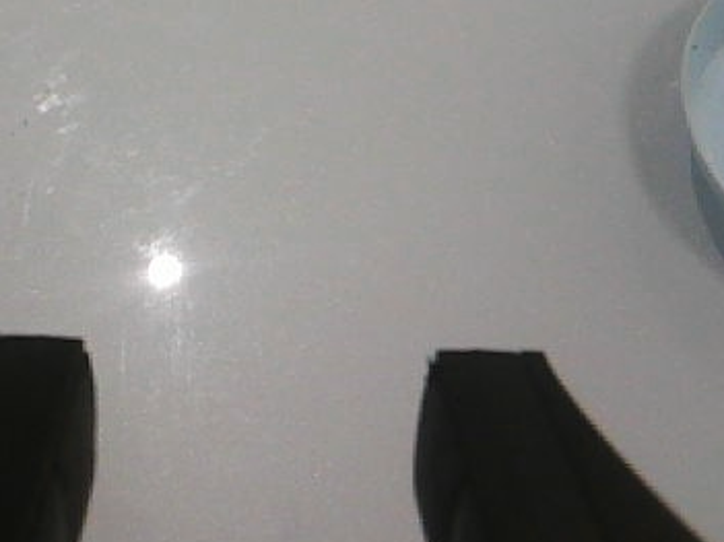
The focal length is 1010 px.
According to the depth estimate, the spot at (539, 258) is 37.7 cm from the camera.
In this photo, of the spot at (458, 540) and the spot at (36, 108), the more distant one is the spot at (36, 108).
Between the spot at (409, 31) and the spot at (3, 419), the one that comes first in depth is the spot at (3, 419).
